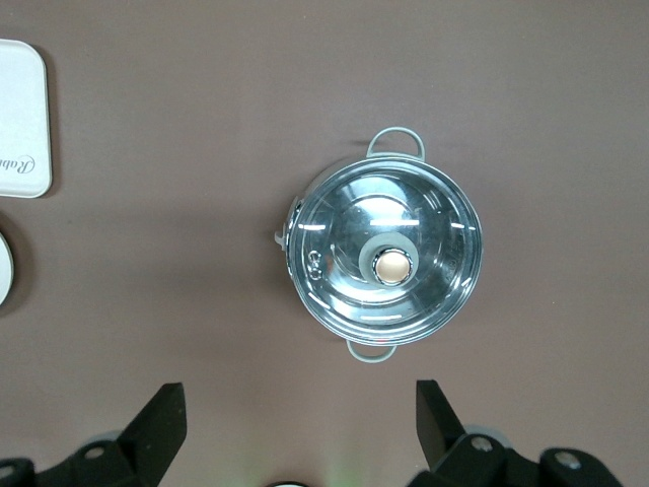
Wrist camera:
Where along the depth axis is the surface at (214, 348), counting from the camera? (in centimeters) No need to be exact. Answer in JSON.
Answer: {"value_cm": 65}
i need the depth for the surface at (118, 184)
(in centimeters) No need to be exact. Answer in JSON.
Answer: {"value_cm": 60}
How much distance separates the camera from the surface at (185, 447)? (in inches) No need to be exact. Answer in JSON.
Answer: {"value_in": 27}
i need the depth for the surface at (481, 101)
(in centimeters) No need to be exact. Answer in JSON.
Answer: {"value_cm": 57}
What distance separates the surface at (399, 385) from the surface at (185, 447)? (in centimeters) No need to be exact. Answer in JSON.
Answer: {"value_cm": 40}
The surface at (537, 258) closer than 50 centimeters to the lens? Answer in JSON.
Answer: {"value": false}
